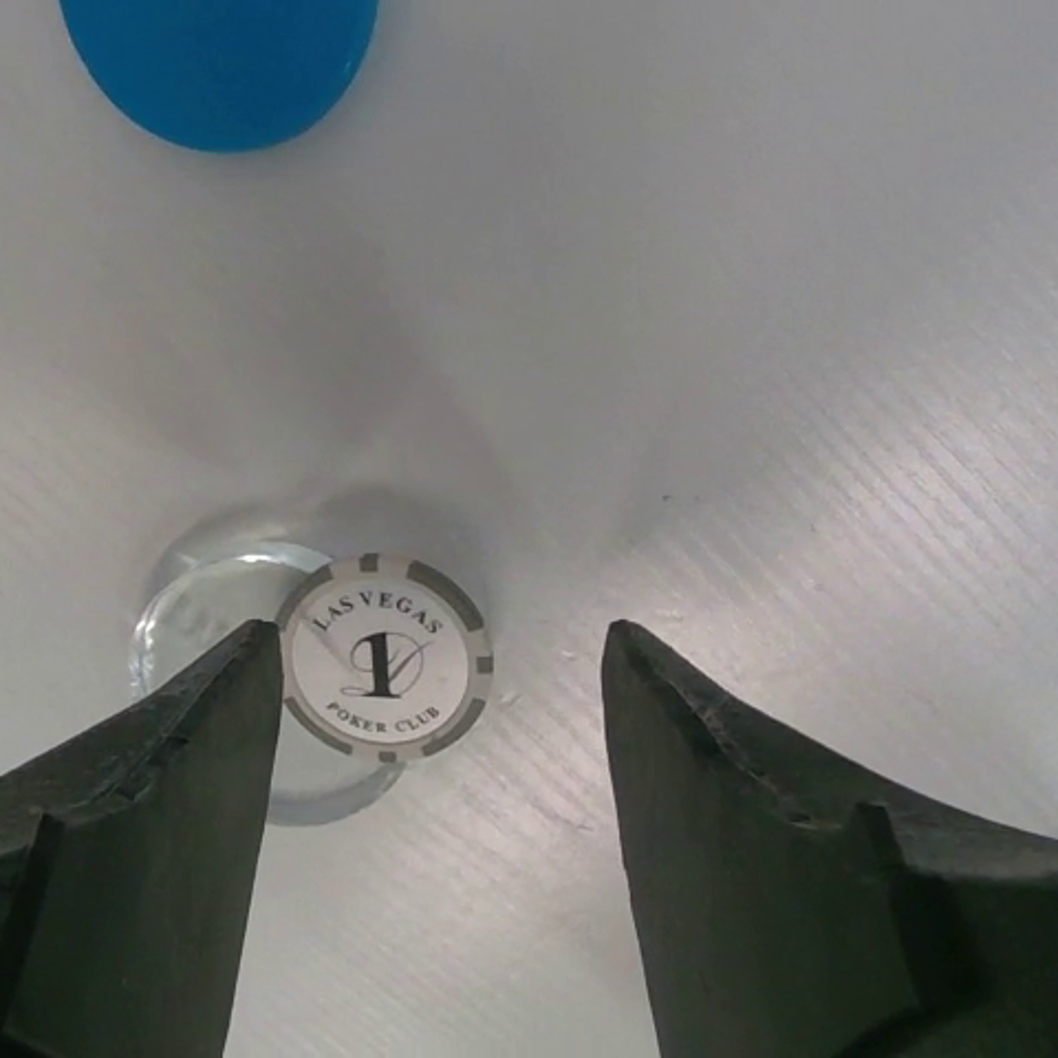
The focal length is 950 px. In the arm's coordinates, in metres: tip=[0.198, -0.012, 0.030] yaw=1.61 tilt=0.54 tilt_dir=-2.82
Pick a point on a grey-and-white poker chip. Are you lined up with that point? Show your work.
Grey-and-white poker chip: at (386, 655)
Where the gripper would land: (457, 592)
Offset right in the image ≈ -0.013 m
Offset up in the image ≈ -0.013 m
Image right, in the arm's axes = (cos(yaw), sin(yaw)) = (cos(1.61), sin(1.61)) = (-0.039, 0.999)
Image up, in the arm's axes = (-sin(yaw), cos(yaw)) = (-0.999, -0.039)
Move = offset right × image right + offset up × image up = -0.013 × (-0.039, 0.999) + (-0.013) × (-0.999, -0.039) = (0.013, -0.012) m
Target = tip + move = (0.198, -0.012) + (0.013, -0.012) = (0.211, -0.024) m
Length of the move = √(0.013² + (-0.012)²) = 0.018 m
Lined up (within 0.02 m)? 0.018 < 0.02, so yes
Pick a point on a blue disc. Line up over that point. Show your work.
Blue disc: at (225, 71)
Where the gripper would land: (457, 592)
Offset right in the image ≈ -0.038 m
Offset up in the image ≈ 0.083 m
Image right, in the arm's axes = (cos(yaw), sin(yaw)) = (cos(1.61), sin(1.61)) = (-0.039, 0.999)
Image up, in the arm's axes = (-sin(yaw), cos(yaw)) = (-0.999, -0.039)
Move = offset right × image right + offset up × image up = -0.038 × (-0.039, 0.999) + 0.083 × (-0.999, -0.039) = (-0.081, -0.041) m
Target = tip + move = (0.198, -0.012) + (-0.081, -0.041) = (0.117, -0.053) m
Length of the move = √((-0.081)² + (-0.041)²) = 0.091 m
Lined up before the move (within 0.02 m)? 0.091 ≥ 0.02, so no
